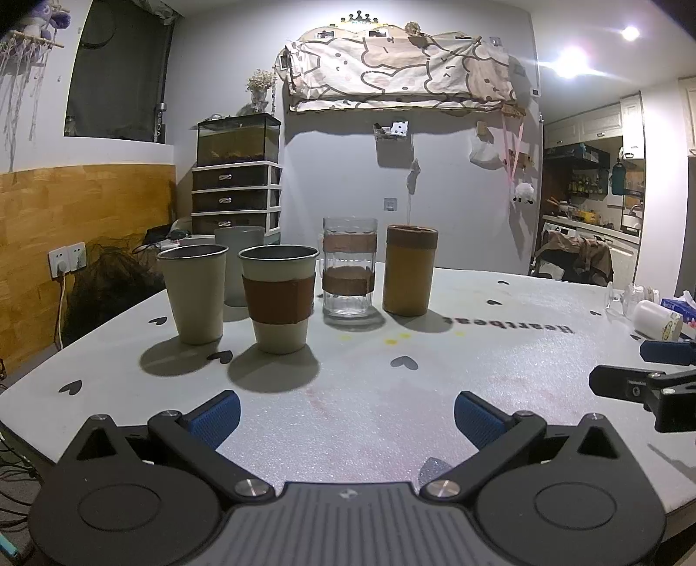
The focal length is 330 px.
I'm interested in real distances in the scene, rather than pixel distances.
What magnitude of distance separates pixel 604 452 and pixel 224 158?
1.33m

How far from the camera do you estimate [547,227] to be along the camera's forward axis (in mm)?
2746

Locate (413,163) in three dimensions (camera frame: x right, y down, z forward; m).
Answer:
(0.265, -0.623, 1.189)

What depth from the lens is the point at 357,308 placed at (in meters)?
0.45

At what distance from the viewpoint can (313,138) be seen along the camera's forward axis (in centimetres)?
119.2

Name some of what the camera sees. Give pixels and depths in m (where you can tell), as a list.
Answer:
- brown sleeve (279, 298): 0.303 m
- grey cup (232, 272)
- tan cylinder cup (411, 269): 0.425 m
- blue tissue pack (679, 307)
- plain cream cup (196, 294): 0.316 m

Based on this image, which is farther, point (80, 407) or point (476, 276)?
point (476, 276)

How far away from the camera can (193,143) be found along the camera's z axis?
1228 millimetres

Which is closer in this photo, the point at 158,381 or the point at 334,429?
the point at 334,429

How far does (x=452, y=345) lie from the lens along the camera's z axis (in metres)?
0.37

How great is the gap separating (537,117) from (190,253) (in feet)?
4.72

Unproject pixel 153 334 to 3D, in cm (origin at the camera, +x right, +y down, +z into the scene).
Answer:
(-24.7, 2.1, 36.0)

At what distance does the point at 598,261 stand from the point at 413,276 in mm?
1314

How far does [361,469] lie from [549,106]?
3.30 m

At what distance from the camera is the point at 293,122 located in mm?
1170

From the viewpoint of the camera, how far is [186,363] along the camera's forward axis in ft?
1.00

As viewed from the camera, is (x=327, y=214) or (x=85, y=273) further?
(x=327, y=214)

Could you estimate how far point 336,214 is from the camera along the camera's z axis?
1.30 metres
